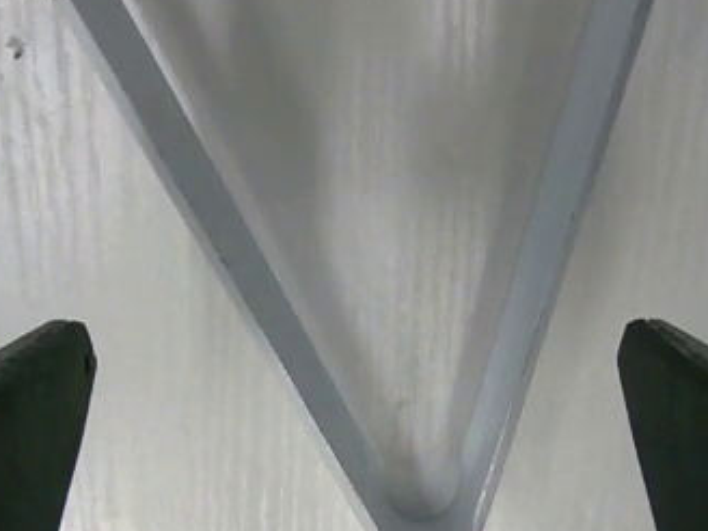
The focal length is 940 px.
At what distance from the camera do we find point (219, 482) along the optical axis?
0.22 meters

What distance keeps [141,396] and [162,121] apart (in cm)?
6.4

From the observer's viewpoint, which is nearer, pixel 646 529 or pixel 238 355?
pixel 238 355

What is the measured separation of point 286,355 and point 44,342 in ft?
0.25

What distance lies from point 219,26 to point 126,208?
0.04 metres

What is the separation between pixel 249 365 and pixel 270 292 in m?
0.02

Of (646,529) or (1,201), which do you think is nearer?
(1,201)

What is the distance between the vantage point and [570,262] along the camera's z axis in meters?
0.19

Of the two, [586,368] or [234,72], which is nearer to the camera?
[234,72]

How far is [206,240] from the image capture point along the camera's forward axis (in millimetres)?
190

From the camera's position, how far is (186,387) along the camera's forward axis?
20.6 centimetres

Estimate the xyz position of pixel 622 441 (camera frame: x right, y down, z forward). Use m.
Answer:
(0.062, 0.040, 0.215)

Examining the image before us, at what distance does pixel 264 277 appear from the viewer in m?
0.19

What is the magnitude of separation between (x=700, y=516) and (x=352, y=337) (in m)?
0.10

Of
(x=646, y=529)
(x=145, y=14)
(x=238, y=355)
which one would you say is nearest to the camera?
(x=145, y=14)

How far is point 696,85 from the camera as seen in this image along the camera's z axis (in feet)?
0.58

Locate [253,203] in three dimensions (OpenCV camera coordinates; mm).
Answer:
(-20, -12, 187)

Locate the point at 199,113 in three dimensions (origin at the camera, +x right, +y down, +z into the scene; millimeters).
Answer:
(-30, -29, 178)

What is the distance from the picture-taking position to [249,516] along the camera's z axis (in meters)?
0.22

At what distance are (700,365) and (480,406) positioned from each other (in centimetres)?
9.3

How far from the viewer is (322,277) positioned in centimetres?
19.4

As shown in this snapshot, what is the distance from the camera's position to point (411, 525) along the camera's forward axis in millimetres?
225

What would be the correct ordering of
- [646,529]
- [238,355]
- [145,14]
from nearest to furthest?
[145,14]
[238,355]
[646,529]
